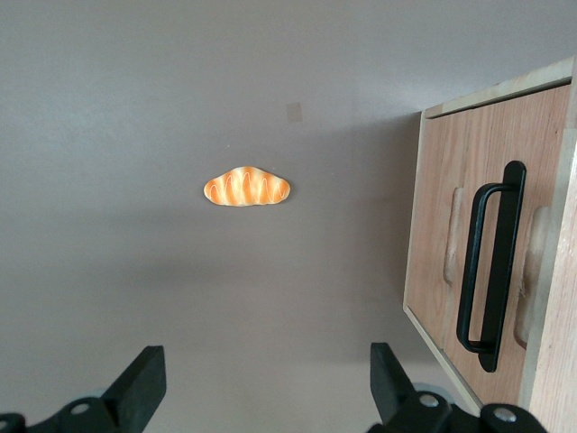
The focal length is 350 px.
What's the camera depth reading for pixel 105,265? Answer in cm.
Approx. 61.0 cm

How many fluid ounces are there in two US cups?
16 fluid ounces

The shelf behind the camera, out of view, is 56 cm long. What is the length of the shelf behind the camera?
56 cm

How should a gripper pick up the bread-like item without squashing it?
Gently, across its narrower side

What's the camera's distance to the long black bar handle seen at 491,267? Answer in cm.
Approx. 34.3 cm

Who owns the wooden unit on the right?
The photo can't tell us who owns it.

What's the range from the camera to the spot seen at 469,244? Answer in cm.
Approx. 33.6 cm

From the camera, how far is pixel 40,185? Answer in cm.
Approx. 58.5 cm

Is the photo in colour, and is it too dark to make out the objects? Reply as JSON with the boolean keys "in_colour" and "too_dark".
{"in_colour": true, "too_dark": false}

